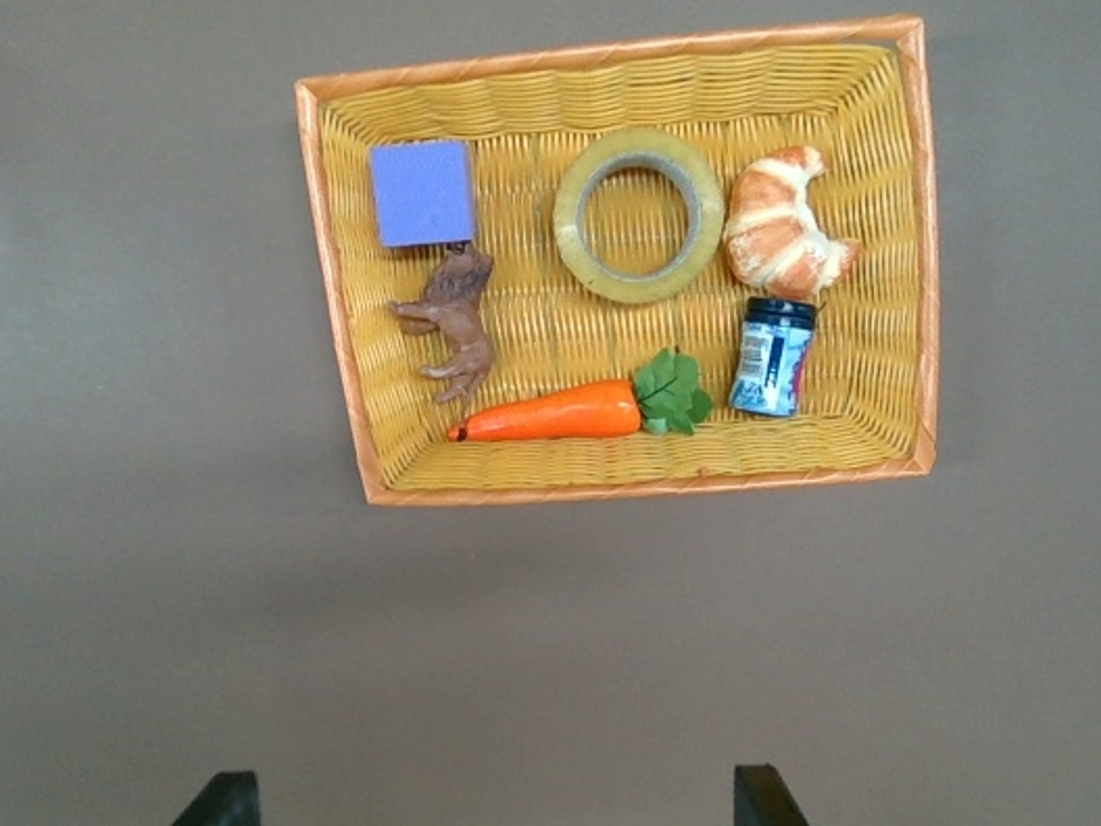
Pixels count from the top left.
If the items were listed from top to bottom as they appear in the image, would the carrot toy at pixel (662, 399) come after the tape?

yes

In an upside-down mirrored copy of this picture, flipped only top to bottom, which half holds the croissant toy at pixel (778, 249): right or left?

right

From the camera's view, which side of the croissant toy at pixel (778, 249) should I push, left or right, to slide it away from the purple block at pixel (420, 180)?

left

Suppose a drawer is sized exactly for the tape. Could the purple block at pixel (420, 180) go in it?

yes

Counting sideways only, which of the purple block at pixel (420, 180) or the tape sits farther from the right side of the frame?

the purple block

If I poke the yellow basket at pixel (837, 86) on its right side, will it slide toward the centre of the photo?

yes

